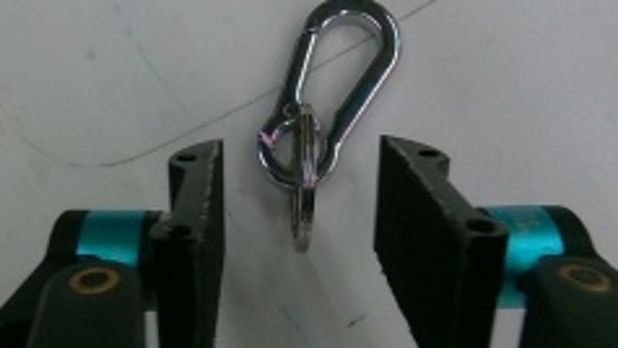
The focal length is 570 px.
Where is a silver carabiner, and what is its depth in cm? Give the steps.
Position in the image: (292, 120)
Opposite edges: (282, 184), (370, 2)
Size in the image = √((370 − 282)² + (184 − 2)²) = 202 px
Actual size ≈ 4.8 cm
Depth = focal length × actual size ÷ size in the image = 570 × 4.8 ÷ 202 = 13.5 cm
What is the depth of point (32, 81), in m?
0.136
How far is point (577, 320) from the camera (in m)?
0.061
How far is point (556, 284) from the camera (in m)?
0.067
